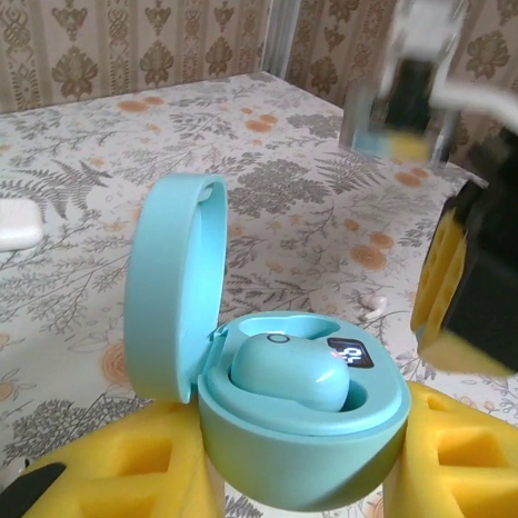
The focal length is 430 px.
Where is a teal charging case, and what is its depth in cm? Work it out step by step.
Location: (294, 456)
Opposite edges: (134, 238), (374, 489)
Apparent size = √((374 − 134)² + (489 − 238)²) = 347 px
Actual size ≈ 5.5 cm
Distance = focal length × actual size / apparent size = 430 × 5.5 / 347 = 6.8 cm
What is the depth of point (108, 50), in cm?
63.0
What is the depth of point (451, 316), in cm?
16.3
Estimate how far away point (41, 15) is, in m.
0.537
